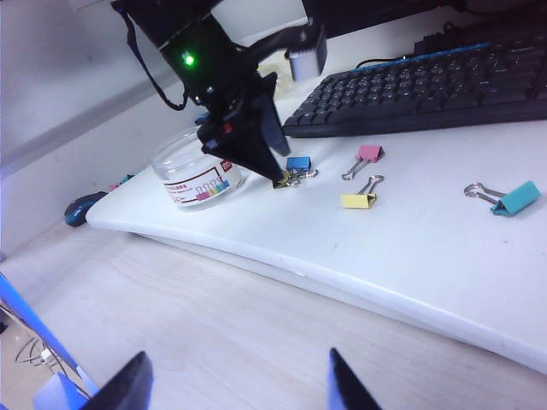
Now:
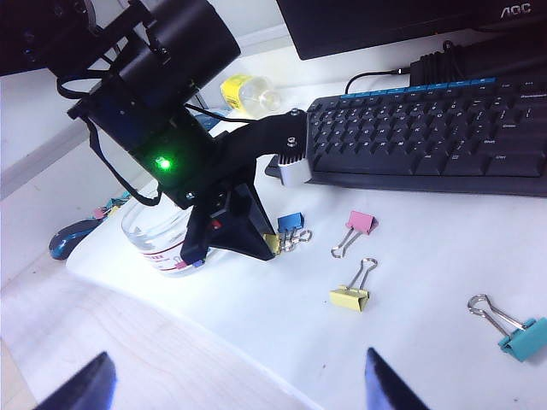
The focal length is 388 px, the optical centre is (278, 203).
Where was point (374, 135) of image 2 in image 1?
[382, 91]
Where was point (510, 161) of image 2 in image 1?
[501, 92]
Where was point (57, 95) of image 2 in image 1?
[85, 77]
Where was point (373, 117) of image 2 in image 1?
[380, 80]
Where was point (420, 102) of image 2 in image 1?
[423, 65]
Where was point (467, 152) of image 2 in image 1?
[464, 92]
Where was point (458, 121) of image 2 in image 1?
[457, 73]
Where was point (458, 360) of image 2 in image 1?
[455, 225]
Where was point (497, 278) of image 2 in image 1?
[490, 173]
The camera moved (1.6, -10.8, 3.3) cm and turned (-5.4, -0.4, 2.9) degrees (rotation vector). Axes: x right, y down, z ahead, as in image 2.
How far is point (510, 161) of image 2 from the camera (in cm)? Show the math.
Match in image 1: (501, 92)
Lens distortion: small
With the camera's turn undone = (501, 92) rotated by (5.4, 0.4, -2.9) degrees = (505, 39)
Shift in y = 39 - 161 = -122 px
Pixels from centre = 39 - 203 = -164 px
Depth = (focal length * move down - pixels from centre * move ahead) / shift = (388 * (-10.8) - (-164) * 3.3) / (-122) = (-4190.4 - (-541.2)) / (-122) = -3649.2 / (-122) = 29.9 cm
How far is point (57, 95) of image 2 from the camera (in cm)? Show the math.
Match in image 1: (85, 77)
Lens distortion: small
With the camera's turn undone = (85, 77) rotated by (5.4, 0.4, -2.9) degrees = (74, 46)
Shift in y = 46 - 95 = -49 px
Pixels from centre = 46 - 203 = -157 px
Depth = (focal length * move down - pixels from centre * move ahead) / shift = (388 * (-10.8) - (-157) * 3.3) / (-49) = (-4190.4 - (-518.1)) / (-49) = -3672.3 / (-49) = 74.9 cm
